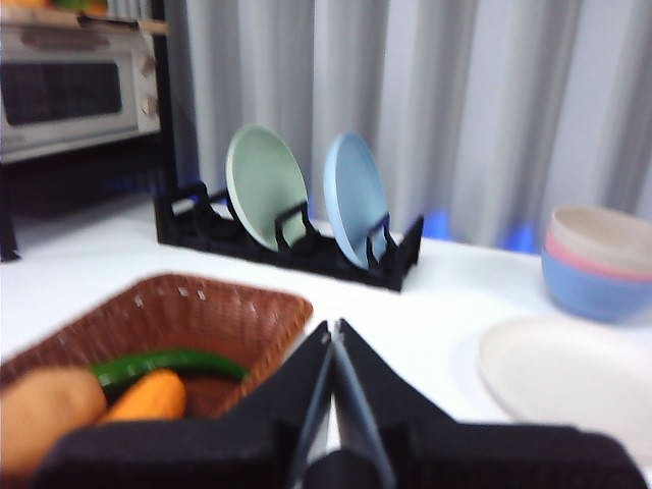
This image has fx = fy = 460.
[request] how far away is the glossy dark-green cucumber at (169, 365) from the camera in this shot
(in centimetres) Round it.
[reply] 41
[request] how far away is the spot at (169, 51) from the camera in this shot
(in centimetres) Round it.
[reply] 91
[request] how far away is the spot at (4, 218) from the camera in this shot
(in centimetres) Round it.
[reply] 65
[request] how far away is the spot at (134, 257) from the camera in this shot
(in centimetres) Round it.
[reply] 71
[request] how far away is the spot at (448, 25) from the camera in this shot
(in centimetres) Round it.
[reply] 75
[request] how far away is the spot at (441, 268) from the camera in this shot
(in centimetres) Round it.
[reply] 72
